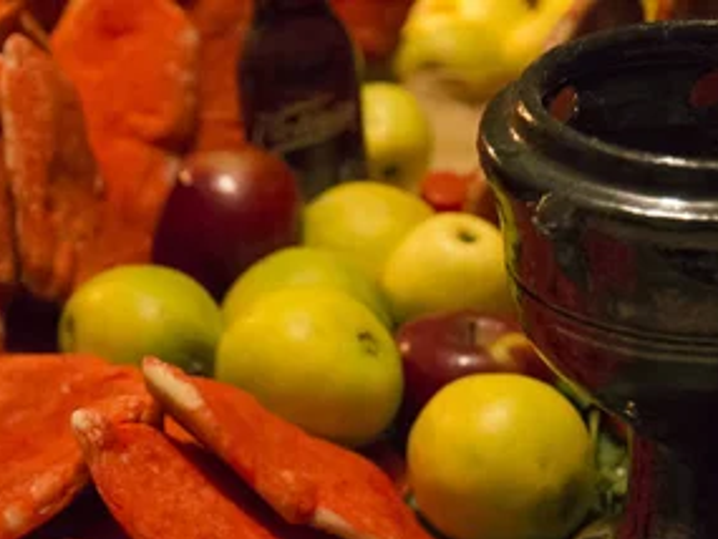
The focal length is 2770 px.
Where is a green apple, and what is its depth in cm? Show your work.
Location: (316, 363)
Endpoints: (230, 323), (399, 404)
Apparent size = sqrt((399 - 230)^2 + (404 - 323)^2) = 187 px
Physical size: about 6.4 cm
Distance from the camera = focal length * physical size / apparent size = 2770 * 6.4 / 187 = 94.8 cm
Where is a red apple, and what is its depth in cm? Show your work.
Location: (227, 215)
Endpoints: (162, 265), (288, 167)
Apparent size = sqrt((288 - 162)^2 + (265 - 167)^2) = 160 px
Physical size: about 6.0 cm
Distance from the camera = focal length * physical size / apparent size = 2770 * 6.0 / 160 = 103.9 cm
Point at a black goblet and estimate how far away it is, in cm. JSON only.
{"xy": [696, 326], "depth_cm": 76.8}
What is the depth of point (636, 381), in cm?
79.2
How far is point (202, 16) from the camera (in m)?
1.096
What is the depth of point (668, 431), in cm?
82.1
